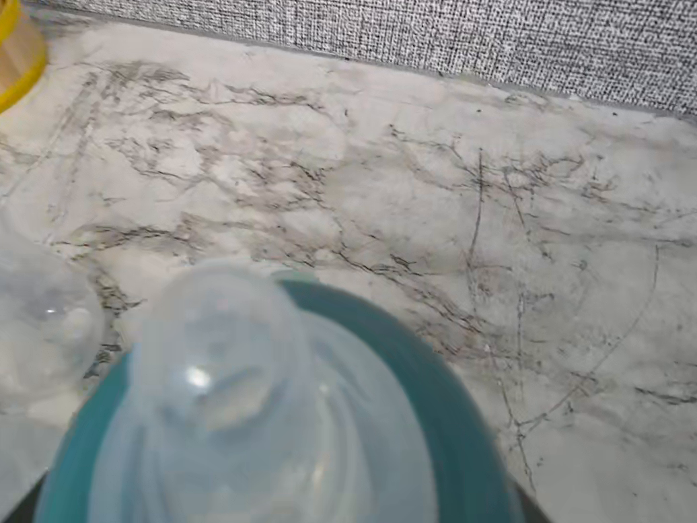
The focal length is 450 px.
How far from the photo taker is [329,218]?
34.3cm

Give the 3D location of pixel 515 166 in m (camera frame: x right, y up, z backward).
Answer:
(0.126, 0.071, -0.370)

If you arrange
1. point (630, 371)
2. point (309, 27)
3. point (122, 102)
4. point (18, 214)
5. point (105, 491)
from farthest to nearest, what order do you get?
point (309, 27)
point (122, 102)
point (18, 214)
point (630, 371)
point (105, 491)

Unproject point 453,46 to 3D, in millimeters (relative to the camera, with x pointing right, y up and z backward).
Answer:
(92, 181, -406)

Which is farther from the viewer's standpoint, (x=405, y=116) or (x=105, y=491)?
(x=405, y=116)

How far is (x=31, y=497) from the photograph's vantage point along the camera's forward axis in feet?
0.236

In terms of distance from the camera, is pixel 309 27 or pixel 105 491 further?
pixel 309 27

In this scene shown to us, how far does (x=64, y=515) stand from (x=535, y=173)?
1.197ft

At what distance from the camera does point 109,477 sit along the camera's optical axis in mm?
66

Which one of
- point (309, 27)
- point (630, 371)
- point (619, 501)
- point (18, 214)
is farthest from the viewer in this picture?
point (309, 27)

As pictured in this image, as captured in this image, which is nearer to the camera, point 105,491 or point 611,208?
point 105,491

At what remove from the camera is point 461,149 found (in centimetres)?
37.7

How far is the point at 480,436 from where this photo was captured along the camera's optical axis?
81mm

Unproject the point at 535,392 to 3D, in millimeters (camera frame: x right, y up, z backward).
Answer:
(103, -67, -292)

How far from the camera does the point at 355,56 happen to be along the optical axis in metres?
0.431

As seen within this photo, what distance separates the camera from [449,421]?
79 mm

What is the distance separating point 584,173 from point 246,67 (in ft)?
0.993

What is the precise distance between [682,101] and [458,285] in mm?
241

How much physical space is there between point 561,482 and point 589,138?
0.241 meters

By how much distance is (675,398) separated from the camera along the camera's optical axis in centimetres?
29.5

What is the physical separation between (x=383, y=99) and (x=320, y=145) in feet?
0.248

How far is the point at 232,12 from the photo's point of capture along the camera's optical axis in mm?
444

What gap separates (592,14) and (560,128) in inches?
3.23
